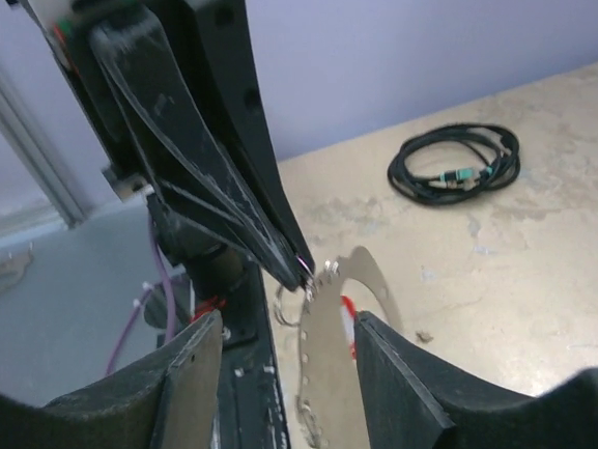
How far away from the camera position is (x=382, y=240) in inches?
21.92

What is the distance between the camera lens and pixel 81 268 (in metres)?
0.66

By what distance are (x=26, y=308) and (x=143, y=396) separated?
2.181 ft

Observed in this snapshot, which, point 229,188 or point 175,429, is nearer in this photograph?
point 175,429

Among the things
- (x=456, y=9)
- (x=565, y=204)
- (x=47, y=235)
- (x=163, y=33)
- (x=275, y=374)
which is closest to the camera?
(x=163, y=33)

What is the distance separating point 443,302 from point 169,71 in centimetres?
38.9

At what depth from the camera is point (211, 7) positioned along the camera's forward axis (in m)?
0.15

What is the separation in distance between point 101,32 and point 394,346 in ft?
0.42

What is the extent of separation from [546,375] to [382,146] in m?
0.43

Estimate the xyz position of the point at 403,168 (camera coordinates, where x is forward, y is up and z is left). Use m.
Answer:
(0.627, 0.078, -0.145)

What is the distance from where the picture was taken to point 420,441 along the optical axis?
0.07 m

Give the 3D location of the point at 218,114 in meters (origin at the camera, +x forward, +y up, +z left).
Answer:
(0.174, 0.043, 0.031)

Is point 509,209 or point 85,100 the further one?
point 509,209

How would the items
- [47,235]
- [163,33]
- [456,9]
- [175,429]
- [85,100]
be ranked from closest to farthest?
[175,429] → [163,33] → [85,100] → [456,9] → [47,235]

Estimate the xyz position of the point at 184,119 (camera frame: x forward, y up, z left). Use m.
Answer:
(0.161, 0.038, 0.041)

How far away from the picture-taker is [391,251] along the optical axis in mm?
538

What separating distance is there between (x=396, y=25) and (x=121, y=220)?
1.765 feet

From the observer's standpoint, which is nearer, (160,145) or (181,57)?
(181,57)

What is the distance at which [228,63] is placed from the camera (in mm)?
162

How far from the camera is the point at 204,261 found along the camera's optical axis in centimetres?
50.0

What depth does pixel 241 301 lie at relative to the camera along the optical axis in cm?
52.6

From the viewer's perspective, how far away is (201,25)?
0.15 m

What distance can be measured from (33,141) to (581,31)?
90.9cm
